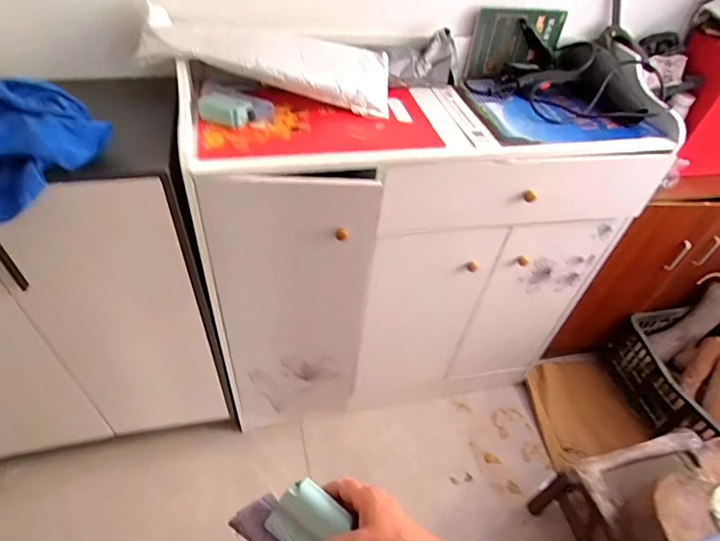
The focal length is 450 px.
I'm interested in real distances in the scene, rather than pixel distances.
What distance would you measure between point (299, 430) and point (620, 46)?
133.8cm

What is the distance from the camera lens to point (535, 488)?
141.4 centimetres

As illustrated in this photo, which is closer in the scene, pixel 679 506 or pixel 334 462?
pixel 679 506

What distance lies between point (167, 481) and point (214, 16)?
1237mm

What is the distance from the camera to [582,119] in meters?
1.032

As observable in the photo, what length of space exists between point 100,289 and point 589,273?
4.232 ft

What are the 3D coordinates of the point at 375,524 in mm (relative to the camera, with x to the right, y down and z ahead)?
(14, 227, 405)

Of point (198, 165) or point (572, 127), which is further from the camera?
point (572, 127)

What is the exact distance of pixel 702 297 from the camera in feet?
6.099

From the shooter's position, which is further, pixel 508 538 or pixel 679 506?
pixel 508 538

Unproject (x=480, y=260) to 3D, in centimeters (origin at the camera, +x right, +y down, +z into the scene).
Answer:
(31.2, -2.6, 116.9)

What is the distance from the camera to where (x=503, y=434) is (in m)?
1.556

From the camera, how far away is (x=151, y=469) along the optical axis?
134.3cm

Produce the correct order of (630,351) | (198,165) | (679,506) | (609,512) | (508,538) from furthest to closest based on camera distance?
(630,351), (508,538), (609,512), (679,506), (198,165)

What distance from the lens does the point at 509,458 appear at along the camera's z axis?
1.470 meters

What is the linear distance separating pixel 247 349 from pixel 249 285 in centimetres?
17.3

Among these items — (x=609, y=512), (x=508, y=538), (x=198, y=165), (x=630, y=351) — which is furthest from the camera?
(x=630, y=351)

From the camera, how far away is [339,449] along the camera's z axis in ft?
4.573

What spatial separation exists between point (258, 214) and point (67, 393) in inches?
27.76

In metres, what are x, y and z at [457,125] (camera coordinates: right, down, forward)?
(0.197, -0.292, 0.910)

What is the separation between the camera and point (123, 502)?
128.9 cm

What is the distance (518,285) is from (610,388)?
82.9 centimetres

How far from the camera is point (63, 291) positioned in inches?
40.36
